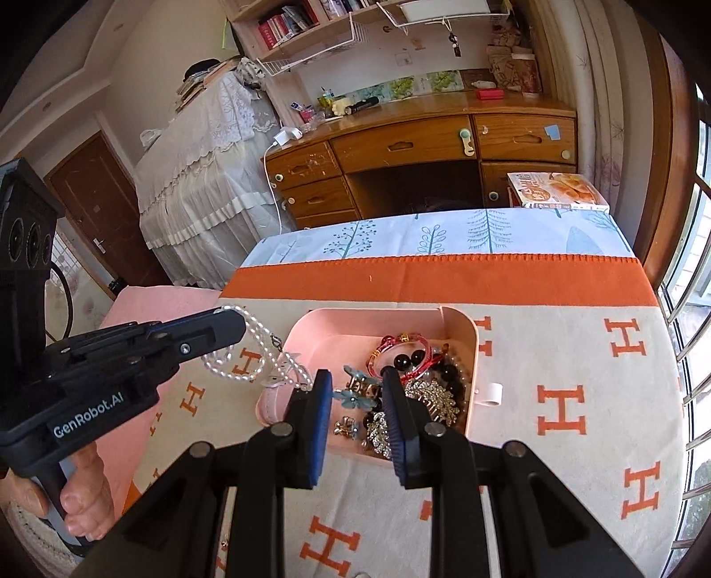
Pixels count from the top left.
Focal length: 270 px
The silver leaf brooch at (433, 395) has a depth from the camera of 8.0 in.
Going straight from the pink tray at (467, 337) to pixel (270, 442) covers 7.7 in.
The camera sees the pink tray at (467, 337) at a depth of 8.7 in.
Measured from the camera, pixel (416, 510) is 6.4 in away.
Pixel (360, 344) sits 11.2 in from the camera.
In this photo, of pixel (158, 220) and pixel (528, 164), the one closer to the camera is pixel (528, 164).
The distance from the camera to pixel (270, 442) is 2.8 in.
